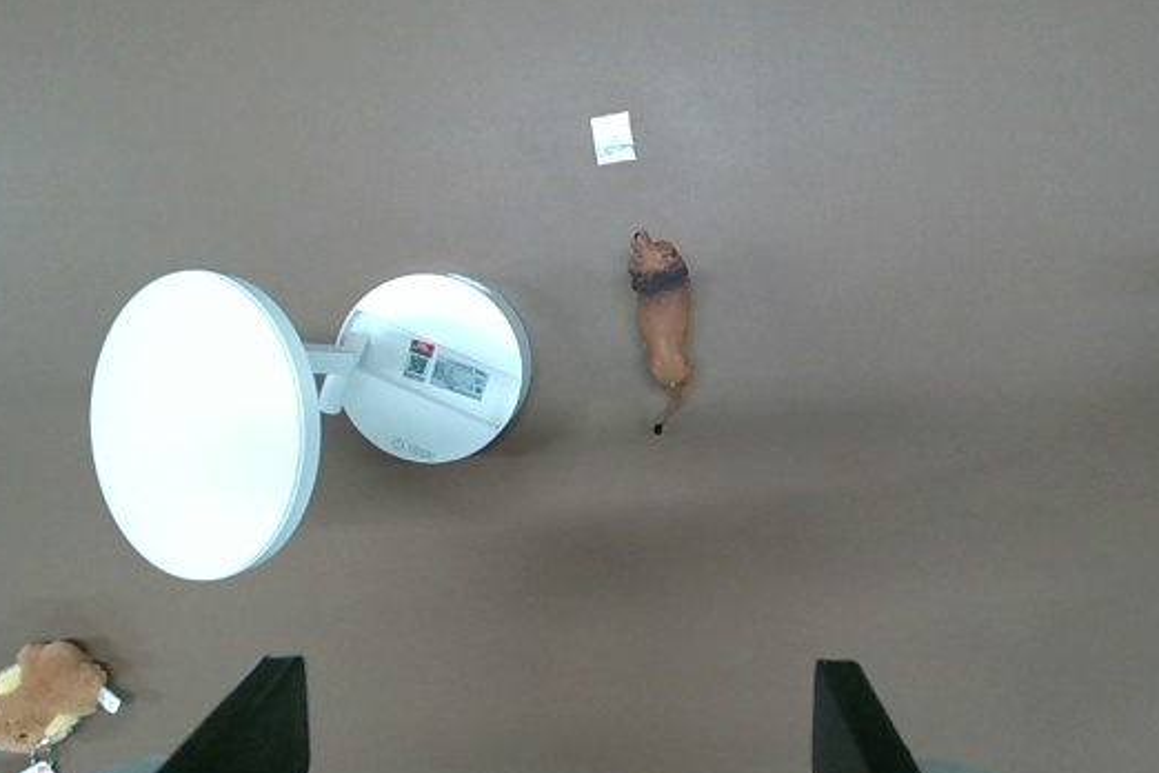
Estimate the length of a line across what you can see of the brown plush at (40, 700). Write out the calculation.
Actual span ≈ 5.6 cm
Opposite edges: (10, 669), (69, 729)
Span in pixels = √((69 − 10)² + (729 − 669)²) = 84 px
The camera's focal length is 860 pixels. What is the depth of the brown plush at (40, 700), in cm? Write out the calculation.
Distance = focal length × actual span ÷ span in pixels = 860 × 5.6 ÷ 84 = 57.3 cm
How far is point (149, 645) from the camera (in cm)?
59.4
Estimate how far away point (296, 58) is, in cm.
54.0
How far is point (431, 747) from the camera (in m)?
0.593
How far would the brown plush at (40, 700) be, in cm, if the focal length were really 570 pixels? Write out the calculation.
Distance = focal length × actual span ÷ span in pixels = 570 × 5.6 ÷ 84 = 38.0 cm
